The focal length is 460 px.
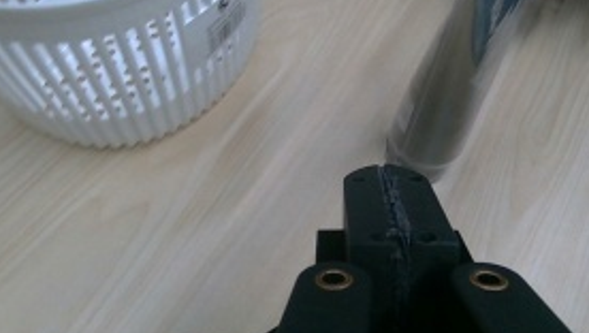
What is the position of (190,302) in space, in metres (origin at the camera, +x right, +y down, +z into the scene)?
(-0.046, 0.062, 0.215)

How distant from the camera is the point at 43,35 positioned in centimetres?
17.2

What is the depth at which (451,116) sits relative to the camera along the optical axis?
0.640ft

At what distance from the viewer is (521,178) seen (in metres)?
0.25

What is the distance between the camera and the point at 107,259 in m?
0.22

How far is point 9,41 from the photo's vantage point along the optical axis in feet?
0.58

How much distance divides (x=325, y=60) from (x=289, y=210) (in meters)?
0.10

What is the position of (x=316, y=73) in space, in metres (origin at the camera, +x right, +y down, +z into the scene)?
(0.015, -0.057, 0.284)

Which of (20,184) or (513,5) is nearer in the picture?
(513,5)

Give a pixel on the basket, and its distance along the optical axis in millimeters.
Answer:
(103, 35), 179 millimeters

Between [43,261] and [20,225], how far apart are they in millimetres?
23

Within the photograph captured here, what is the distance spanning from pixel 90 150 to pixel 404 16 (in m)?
0.21

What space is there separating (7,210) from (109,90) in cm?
8.4

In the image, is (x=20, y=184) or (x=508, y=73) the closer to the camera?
(x=20, y=184)

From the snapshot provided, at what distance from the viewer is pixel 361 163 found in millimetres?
253

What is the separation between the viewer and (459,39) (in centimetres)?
16.5

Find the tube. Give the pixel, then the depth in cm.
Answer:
(449, 86), 18.2 cm

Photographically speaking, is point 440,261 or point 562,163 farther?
point 562,163

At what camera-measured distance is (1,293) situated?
8.51 inches
